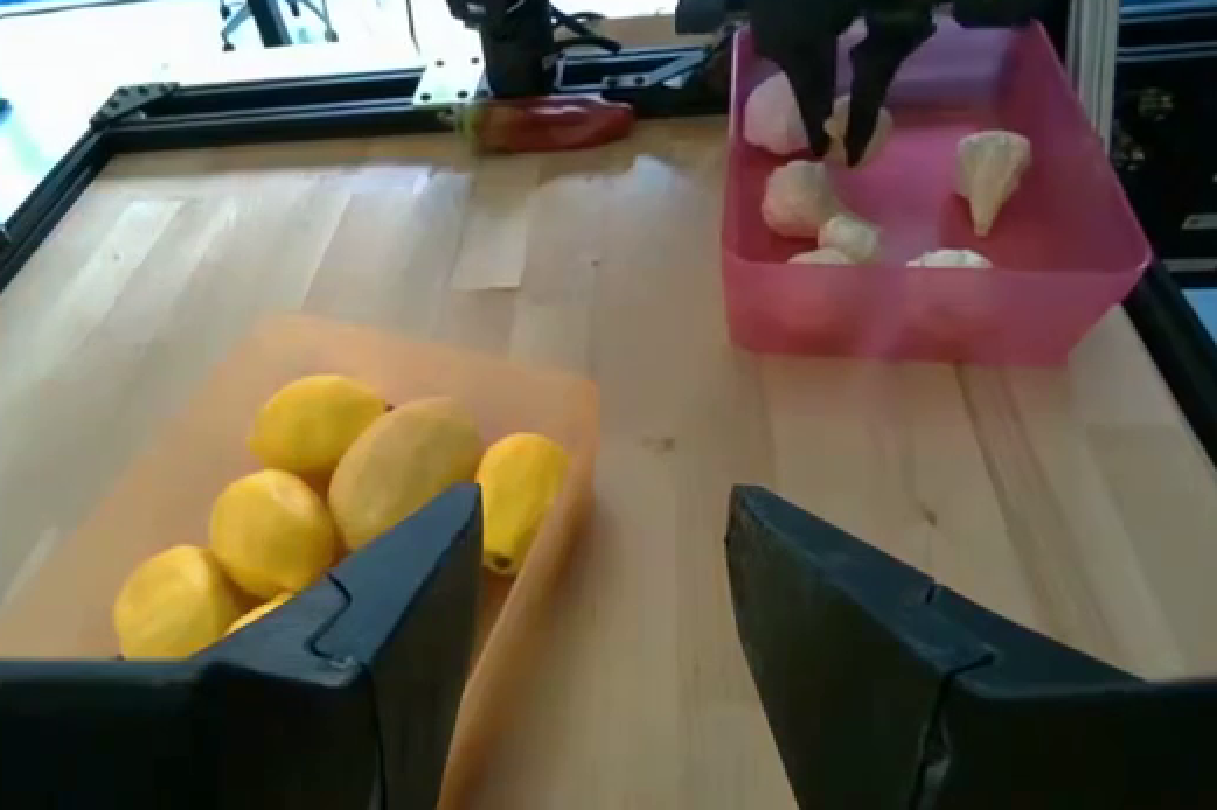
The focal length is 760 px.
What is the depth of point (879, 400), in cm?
37.5
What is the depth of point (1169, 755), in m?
0.04
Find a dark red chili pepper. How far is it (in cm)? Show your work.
Pixel: (554, 122)
Opposite edges: (463, 128), (633, 118)
Apparent size = √((633 - 463)² + (128 - 118)²) = 170 px
Physical size ≈ 12.5 cm
Distance = focal length × physical size / apparent size = 760 × 12.5 / 170 = 55.9 cm
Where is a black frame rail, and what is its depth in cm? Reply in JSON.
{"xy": [160, 117], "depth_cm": 66.9}
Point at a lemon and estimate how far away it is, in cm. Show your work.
Pixel: (274, 542)
Opposite edges: (228, 570), (315, 495)
Apparent size = √((315 - 228)² + (570 - 495)²) = 115 px
Physical size ≈ 4.6 cm
Distance = focal length × physical size / apparent size = 760 × 4.6 / 115 = 30.4 cm
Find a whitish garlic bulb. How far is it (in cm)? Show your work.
Pixel: (996, 155)
Opposite edges: (995, 131), (995, 222)
Apparent size = 222 - 131 = 91 px
Physical size ≈ 5.2 cm
Distance = focal length × physical size / apparent size = 760 × 5.2 / 91 = 43.4 cm
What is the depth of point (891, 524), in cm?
33.1
